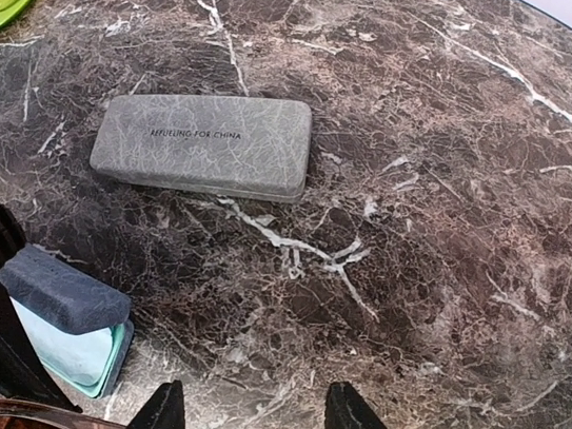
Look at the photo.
Relative to my fingertips, how far to the side is the rectangular grey textured case at (234,147)? 0.5 inches to the left
Report the distance the rectangular grey textured case at (234,147) lies ahead of the fingertips along the gripper's heading. Approximately 6.7 inches
Determine, in the wrist camera frame, whether the TCP must shift up or down to point straight at the rectangular grey textured case at (234,147). Up
